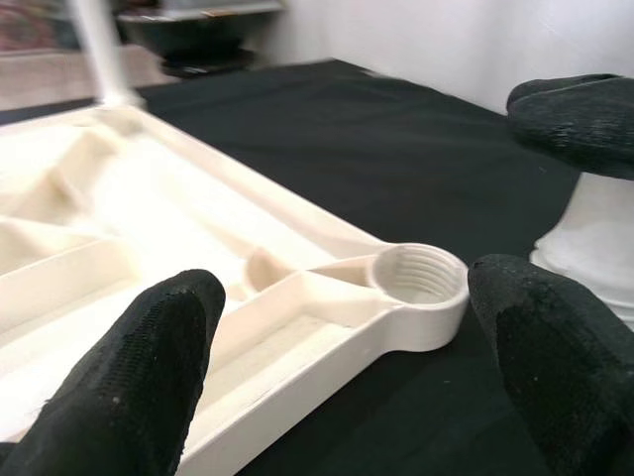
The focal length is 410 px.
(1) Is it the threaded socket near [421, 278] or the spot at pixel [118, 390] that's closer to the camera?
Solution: The spot at pixel [118, 390]
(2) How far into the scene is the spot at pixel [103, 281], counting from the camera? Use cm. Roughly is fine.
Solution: 25 centimetres
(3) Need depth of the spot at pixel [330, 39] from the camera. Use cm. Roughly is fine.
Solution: 87 centimetres
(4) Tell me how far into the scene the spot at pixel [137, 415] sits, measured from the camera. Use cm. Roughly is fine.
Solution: 6 centimetres
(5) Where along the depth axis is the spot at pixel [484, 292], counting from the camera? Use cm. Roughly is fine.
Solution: 9 centimetres
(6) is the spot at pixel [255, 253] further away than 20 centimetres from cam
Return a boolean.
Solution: True
